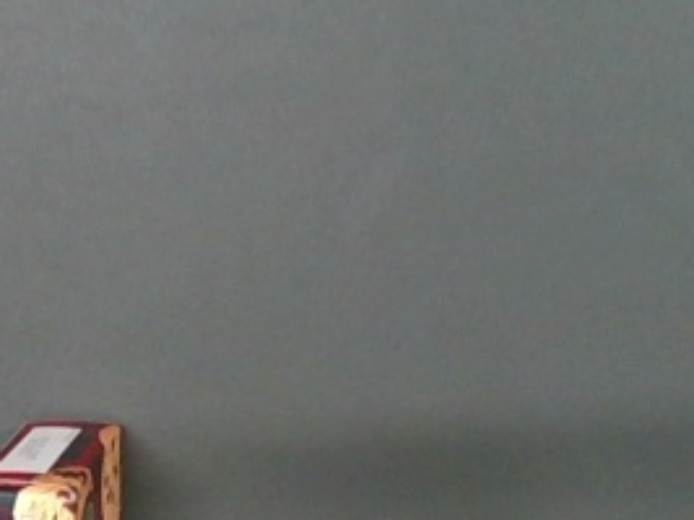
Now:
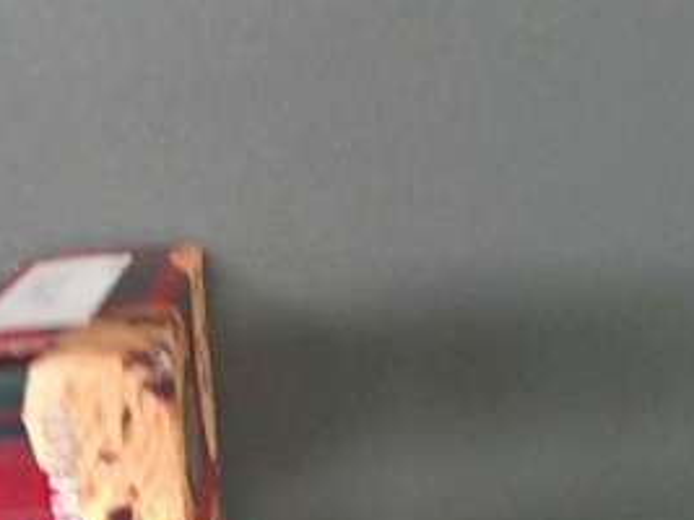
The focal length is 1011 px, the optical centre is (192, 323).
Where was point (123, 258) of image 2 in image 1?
[76, 430]
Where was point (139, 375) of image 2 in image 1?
[62, 500]
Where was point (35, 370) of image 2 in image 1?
[20, 493]
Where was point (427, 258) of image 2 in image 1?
[241, 440]
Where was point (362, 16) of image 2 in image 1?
[214, 314]
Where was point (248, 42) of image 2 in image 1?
[154, 321]
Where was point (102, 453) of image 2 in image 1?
out of view
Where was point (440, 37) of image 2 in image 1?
[254, 328]
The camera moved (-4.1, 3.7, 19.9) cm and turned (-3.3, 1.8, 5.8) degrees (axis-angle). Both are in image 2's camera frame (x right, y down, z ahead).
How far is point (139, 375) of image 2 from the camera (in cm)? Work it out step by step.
Same point in image 1: (62, 500)
Lens distortion: small
Without the rotation = (62, 500) rotated by (3.3, -1.8, -5.8) degrees = (46, 455)
Parallax in x = 46 - 139 = -93 px
Pixels from centre = 46 - 192 = -146 px
Depth = (focal length · move right - pixels from centre · move ahead) / parallax = (1011 · (-4.1) - (-146) · 19.9) / (-93) = (-4145.1 - (-2905.4)) / (-93) = -1239.7 / (-93) = 13.3 cm
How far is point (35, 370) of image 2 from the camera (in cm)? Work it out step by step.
Same point in image 1: (20, 493)
Lens distortion: small
Without the rotation = (20, 493) rotated by (3.3, -1.8, -5.8) degrees = (4, 453)
Parallax in y = 453 - 370 = 83 px
Pixels from centre = 453 - 323 = 130 px
Depth = (focal length · move down - pixels from centre · move ahead) / parallax = (1011 · 3.7 - 130 · 19.9) / 83 = (3740.7 - 2587) / 83 = 1153.7 / 83 = 13.9 cm
